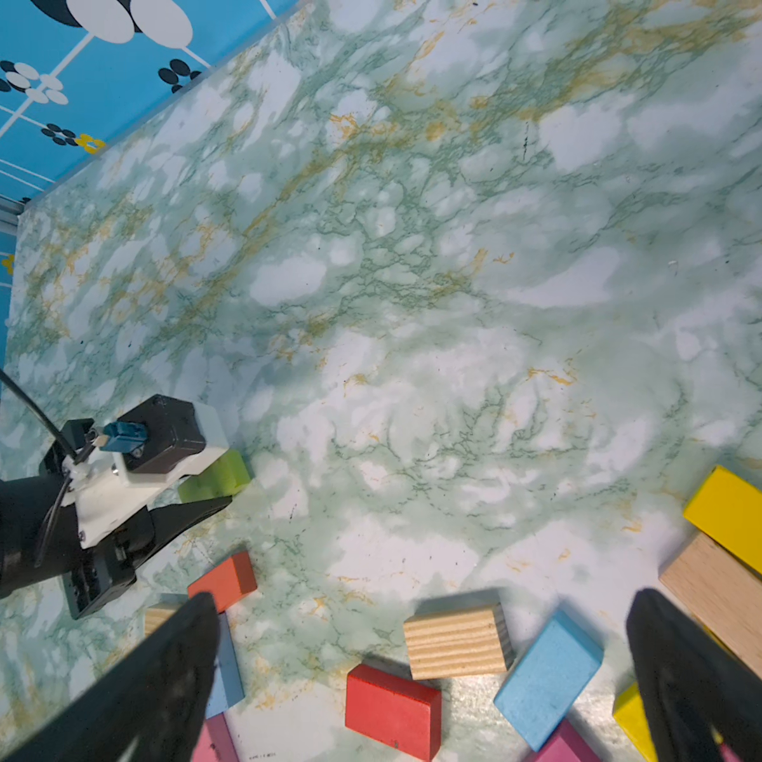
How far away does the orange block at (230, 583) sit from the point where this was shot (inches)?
12.3

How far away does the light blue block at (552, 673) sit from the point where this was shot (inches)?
8.3

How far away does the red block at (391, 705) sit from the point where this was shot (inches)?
9.6

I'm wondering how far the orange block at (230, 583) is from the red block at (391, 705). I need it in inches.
5.6

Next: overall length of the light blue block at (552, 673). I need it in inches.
2.3

